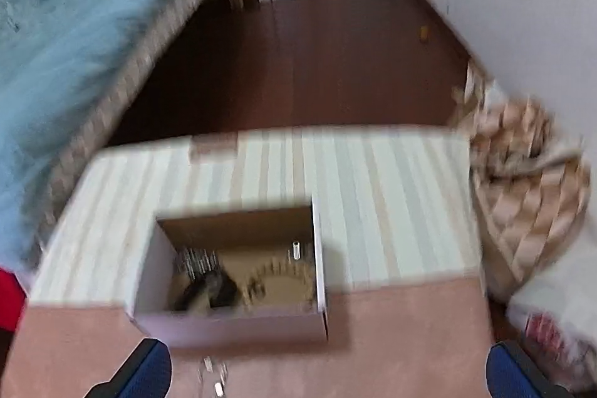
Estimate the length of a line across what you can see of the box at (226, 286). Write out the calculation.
True span ≈ 13.7 cm
Edges: (222, 210), (230, 344)
Apparent span = √((230 - 222)² + (344 - 210)²) = 134 px
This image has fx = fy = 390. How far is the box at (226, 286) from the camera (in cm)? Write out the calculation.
Distance = focal length · true span / apparent span = 390 · 13.7 / 134 = 39.9 cm
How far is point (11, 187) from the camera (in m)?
0.435
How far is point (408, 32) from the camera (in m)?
1.713
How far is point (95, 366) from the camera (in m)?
0.357
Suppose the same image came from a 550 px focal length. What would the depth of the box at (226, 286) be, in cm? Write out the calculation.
Distance = focal length · true span / apparent span = 550 · 13.7 / 134 = 56.2 cm
